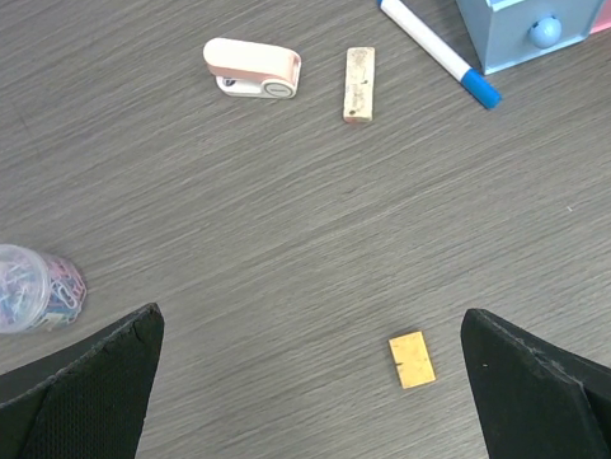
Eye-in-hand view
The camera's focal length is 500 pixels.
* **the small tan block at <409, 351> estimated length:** 3.2 cm
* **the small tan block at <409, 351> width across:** 2.0 cm
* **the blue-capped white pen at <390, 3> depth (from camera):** 36.4 cm
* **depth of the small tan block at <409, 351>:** 31.8 cm
